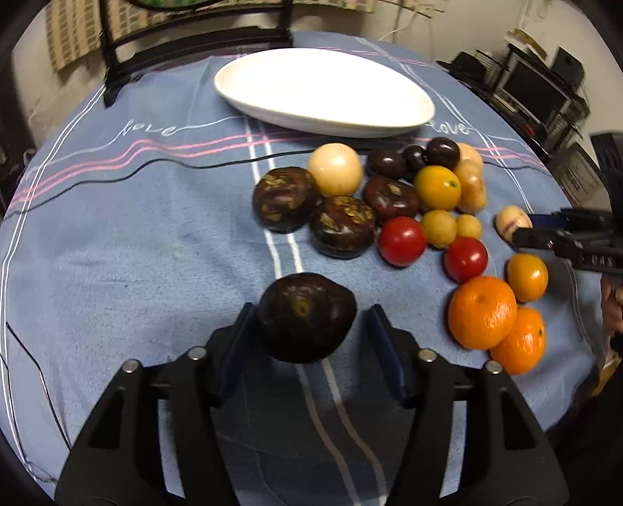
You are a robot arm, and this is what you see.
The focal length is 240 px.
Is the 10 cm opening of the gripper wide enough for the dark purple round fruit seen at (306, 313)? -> yes
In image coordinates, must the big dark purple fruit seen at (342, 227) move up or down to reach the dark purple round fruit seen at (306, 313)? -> down
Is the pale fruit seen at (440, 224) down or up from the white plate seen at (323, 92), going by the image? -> down
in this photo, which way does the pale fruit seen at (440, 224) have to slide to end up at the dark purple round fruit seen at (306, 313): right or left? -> left
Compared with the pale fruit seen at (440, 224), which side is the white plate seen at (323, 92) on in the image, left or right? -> left
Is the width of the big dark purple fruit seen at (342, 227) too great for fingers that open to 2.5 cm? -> yes
